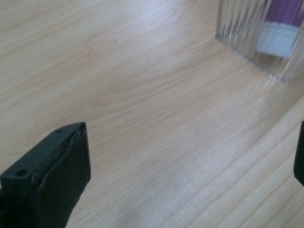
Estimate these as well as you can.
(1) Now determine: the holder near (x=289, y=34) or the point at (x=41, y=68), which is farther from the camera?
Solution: The point at (x=41, y=68).
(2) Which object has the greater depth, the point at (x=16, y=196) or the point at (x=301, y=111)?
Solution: The point at (x=301, y=111).
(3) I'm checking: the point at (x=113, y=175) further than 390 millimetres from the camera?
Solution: No.
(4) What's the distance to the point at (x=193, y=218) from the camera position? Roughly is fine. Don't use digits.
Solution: One hundred forty-six millimetres.
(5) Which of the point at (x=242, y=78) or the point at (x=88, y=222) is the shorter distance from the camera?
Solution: The point at (x=88, y=222).
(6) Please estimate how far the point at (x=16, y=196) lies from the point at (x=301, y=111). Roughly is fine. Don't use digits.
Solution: One hundred ninety-two millimetres.
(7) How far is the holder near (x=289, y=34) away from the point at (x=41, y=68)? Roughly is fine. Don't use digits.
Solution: Two hundred millimetres.
